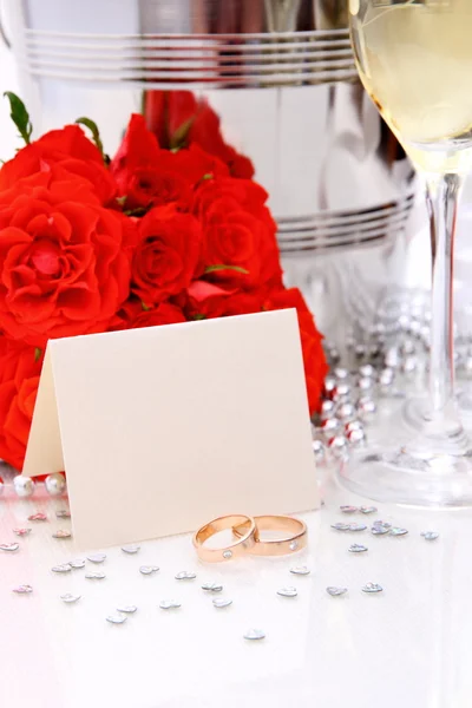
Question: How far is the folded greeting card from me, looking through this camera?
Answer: 49.9 centimetres.

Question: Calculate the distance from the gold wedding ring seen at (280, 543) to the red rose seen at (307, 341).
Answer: 10.4 centimetres.

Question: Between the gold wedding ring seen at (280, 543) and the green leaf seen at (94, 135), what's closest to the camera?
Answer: The gold wedding ring.

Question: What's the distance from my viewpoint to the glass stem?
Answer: 52.8 centimetres.

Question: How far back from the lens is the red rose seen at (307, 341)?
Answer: 56.6 centimetres.

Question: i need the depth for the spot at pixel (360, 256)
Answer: 62.8 centimetres.

